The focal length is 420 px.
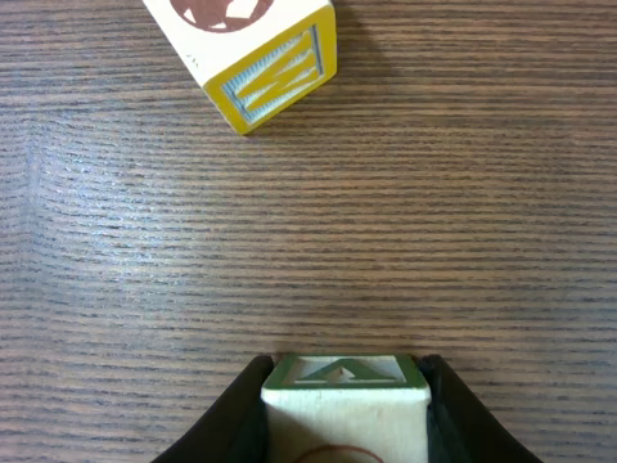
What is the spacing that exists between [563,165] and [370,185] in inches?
1.93

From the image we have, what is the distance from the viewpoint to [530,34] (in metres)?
0.10

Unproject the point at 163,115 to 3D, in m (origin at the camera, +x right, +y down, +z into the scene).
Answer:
(-0.037, -0.030, 0.111)

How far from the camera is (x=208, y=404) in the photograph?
0.338 feet

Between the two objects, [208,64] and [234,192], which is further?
[234,192]

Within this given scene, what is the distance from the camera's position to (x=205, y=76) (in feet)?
0.26

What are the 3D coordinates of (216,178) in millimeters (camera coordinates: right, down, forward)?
(-23, -13, 108)

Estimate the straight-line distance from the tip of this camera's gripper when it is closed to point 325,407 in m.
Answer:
0.03

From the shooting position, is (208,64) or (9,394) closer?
(208,64)

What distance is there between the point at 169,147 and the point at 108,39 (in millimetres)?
34

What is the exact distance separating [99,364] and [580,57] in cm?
14.3

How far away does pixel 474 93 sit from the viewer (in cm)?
10.2

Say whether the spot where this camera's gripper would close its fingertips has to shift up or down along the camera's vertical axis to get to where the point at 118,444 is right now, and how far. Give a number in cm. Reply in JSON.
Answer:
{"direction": "down", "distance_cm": 1.7}

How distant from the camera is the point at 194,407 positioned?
103 mm

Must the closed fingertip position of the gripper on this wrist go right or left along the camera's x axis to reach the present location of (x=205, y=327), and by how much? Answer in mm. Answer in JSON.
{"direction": "left", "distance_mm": 34}

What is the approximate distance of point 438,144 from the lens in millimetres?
102

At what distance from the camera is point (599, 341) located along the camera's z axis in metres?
0.09

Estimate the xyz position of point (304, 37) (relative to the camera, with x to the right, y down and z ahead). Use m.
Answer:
(-0.001, -0.038, 0.083)

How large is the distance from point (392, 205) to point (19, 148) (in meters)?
0.10

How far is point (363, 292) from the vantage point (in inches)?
3.98

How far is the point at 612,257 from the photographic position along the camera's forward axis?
0.10 m

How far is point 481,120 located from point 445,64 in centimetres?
1.7

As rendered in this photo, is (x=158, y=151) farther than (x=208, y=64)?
Yes

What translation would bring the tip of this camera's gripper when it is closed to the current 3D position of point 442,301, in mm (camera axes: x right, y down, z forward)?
(24, -17, 4)
